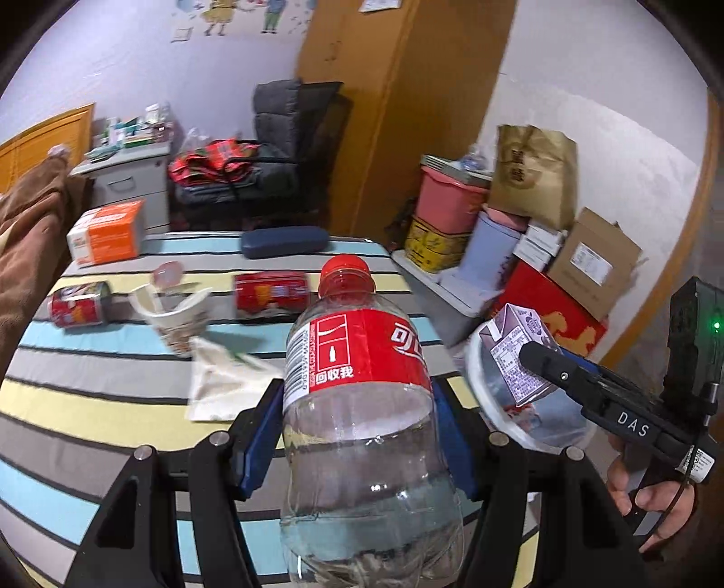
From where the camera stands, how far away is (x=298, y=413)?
0.293ft

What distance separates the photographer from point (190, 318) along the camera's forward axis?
0.652 ft

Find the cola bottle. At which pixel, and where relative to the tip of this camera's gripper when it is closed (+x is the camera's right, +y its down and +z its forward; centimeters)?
(362, 407), offset (0.2, -0.5, -4.7)

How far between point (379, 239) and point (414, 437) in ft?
3.378

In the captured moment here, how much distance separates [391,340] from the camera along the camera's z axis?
101mm

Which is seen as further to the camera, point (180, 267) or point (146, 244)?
point (146, 244)

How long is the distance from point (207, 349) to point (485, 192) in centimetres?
97.4

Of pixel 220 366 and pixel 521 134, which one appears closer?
pixel 220 366

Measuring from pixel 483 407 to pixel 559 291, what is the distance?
681 mm

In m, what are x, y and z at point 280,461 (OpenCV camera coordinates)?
(-0.060, 0.116, 0.188)

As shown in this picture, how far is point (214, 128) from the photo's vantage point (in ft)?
3.349

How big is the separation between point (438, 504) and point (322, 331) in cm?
7.3

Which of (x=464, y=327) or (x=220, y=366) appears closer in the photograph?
(x=220, y=366)

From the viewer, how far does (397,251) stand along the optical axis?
3.648ft

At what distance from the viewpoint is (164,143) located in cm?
71.6

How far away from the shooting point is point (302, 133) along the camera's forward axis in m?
0.731

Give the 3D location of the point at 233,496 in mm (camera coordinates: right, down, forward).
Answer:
(-36, 54, 62)

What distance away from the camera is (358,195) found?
87.1 cm
